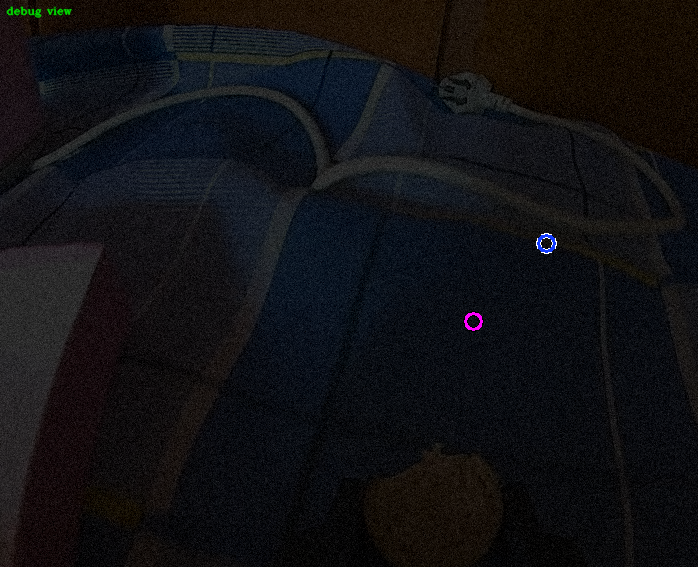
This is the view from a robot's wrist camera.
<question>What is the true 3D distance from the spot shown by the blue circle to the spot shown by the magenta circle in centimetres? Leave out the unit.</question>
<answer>6.4</answer>
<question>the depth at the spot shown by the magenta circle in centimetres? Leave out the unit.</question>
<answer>16.9</answer>
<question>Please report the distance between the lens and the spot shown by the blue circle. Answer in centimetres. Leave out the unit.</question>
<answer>20.4</answer>
